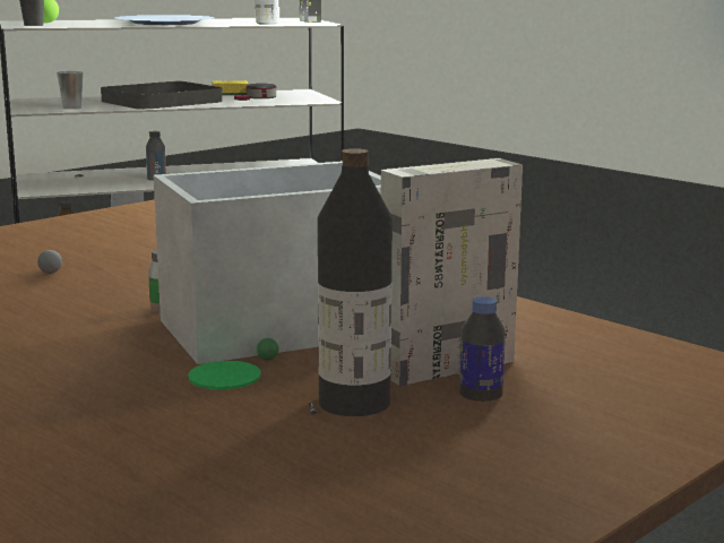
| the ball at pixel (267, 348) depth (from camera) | 4.9 ft |
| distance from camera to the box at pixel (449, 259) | 4.6 ft |
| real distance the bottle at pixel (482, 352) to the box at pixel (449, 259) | 0.4 ft |
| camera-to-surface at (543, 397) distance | 4.5 ft |
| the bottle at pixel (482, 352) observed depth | 4.4 ft |
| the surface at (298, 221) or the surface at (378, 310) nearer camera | the surface at (378, 310) |
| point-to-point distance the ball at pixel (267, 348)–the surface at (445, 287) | 0.8 ft |
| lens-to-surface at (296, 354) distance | 5.0 ft |
